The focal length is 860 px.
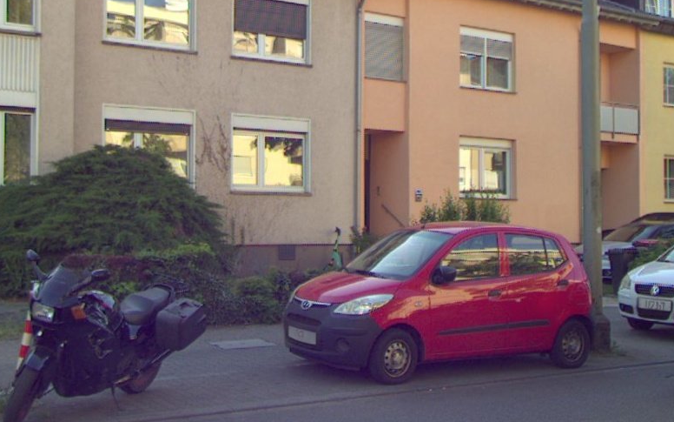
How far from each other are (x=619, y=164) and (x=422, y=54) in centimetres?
928

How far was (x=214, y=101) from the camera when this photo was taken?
2005cm

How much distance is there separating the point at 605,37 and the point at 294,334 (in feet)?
73.7

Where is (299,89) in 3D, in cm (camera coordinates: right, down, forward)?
(-96, -293, 2141)

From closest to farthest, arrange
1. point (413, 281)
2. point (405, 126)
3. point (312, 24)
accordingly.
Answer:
1. point (413, 281)
2. point (312, 24)
3. point (405, 126)

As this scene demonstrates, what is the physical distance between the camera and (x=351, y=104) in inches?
879

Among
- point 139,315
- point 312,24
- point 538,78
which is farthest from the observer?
point 538,78

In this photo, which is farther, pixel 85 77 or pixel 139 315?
pixel 85 77

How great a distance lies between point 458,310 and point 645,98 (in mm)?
22619

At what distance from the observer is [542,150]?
26.3 meters

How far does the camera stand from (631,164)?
28791 millimetres

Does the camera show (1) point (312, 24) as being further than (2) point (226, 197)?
Yes

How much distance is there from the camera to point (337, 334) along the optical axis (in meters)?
8.23

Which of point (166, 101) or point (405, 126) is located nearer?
point (166, 101)

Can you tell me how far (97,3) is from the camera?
18368mm

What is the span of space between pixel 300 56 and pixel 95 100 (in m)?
5.62

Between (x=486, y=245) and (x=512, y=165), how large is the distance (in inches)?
657

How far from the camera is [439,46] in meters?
24.0

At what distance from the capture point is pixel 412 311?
8508 mm

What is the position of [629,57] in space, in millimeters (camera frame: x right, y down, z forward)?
(9522, -4838, 28935)

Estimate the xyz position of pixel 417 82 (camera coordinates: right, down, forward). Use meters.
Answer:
(2.14, -3.36, 23.50)

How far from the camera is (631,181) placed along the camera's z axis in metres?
28.8

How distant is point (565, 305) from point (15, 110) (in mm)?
14007
